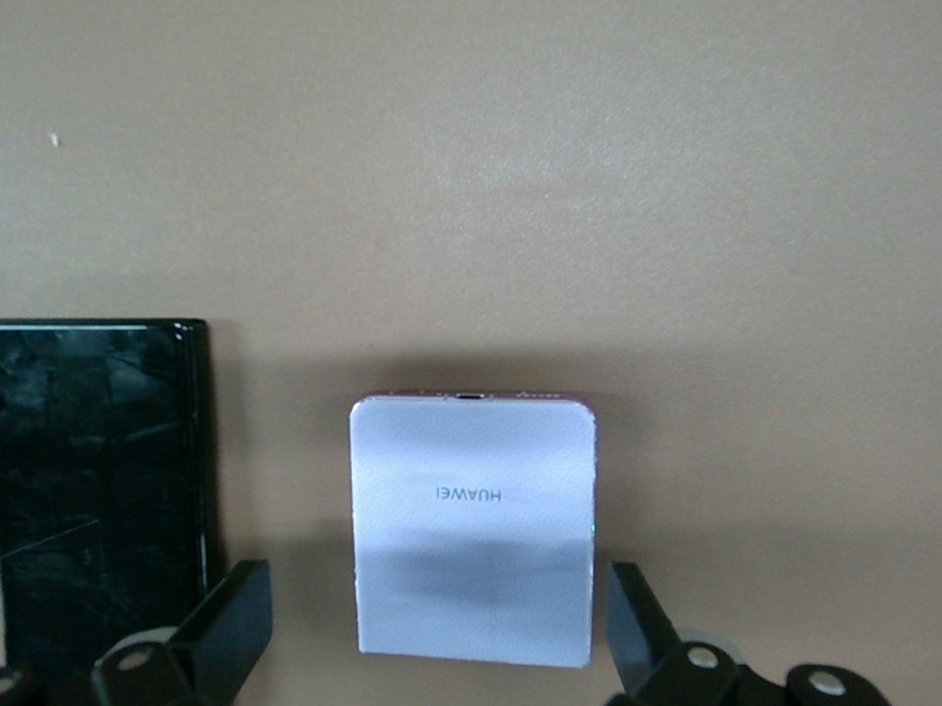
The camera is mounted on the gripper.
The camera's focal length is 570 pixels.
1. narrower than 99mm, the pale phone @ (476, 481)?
Yep.
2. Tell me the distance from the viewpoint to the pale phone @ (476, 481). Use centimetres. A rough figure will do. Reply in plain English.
The pale phone @ (476, 481) sits 17cm from the camera.
